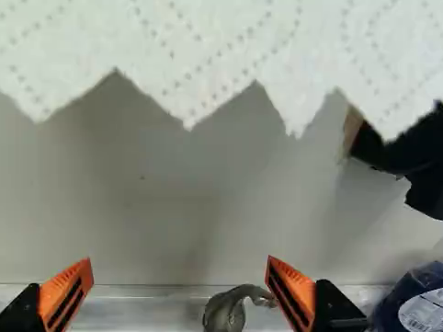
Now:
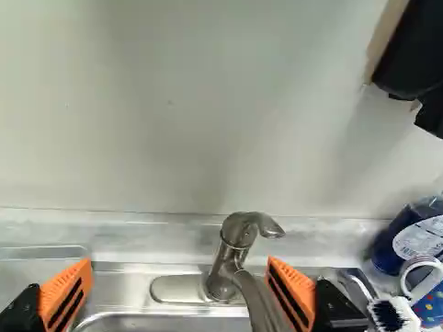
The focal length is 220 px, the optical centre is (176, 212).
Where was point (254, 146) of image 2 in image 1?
[235, 218]
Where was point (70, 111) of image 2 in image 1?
[36, 187]
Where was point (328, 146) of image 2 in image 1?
[314, 216]
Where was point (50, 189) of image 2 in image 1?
[14, 263]
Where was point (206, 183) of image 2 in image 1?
[188, 254]
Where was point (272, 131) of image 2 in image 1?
[253, 202]
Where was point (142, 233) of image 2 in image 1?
[119, 309]
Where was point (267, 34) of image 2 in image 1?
[238, 116]
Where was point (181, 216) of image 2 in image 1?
[163, 288]
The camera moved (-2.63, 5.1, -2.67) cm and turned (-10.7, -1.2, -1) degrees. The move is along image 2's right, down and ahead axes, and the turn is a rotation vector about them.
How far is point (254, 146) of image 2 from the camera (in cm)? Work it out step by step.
Match in image 1: (235, 218)
Lens distortion: small
Corrected for the turn = (235, 218) rotated by (10.7, 1.2, 1) degrees = (241, 178)
Parallax in y = 178 − 146 = 32 px
Pixels from centre = 178 − 212 = -34 px
Depth = (focal length × move down − pixels from centre × move ahead) / parallax = (220 × 5.1 − (-34) × (-2.67)) / 32 = (1122 − 90.78) / 32 = 1031.22 / 32 = 32.2 cm
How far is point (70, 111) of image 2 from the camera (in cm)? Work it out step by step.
Match in image 1: (36, 187)
Lens distortion: small
Corrected for the turn = (36, 187) rotated by (10.7, 1.2, 1) degrees = (38, 142)
Parallax in x = 38 − 70 = -32 px
Pixels from centre = 38 − 176 = -138 px
Depth = (focal length × move right − pixels from centre × move ahead) / parallax = (220 × (-2.63) − (-138) × (-2.67)) / (-32) = (-578.6 − 368.46) / (-32) = -947.06 / (-32) = 29.6 cm
